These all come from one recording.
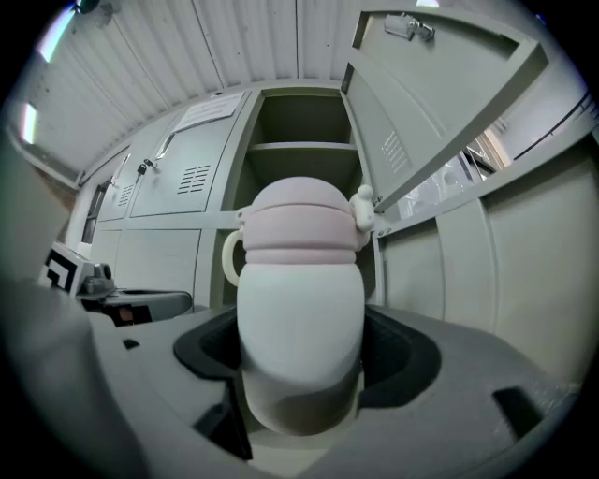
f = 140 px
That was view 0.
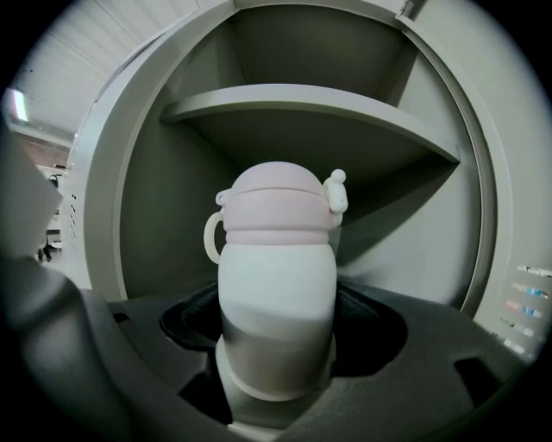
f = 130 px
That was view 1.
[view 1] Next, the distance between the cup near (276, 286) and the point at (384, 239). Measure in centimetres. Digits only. 23.3
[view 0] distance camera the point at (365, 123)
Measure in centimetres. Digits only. 23.3
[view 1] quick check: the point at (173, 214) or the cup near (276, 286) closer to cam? cup near (276, 286)
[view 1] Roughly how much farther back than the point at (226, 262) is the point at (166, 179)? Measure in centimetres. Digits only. 4.4
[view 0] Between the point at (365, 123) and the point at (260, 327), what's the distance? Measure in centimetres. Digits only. 36.0
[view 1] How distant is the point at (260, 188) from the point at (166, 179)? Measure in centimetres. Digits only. 11.9
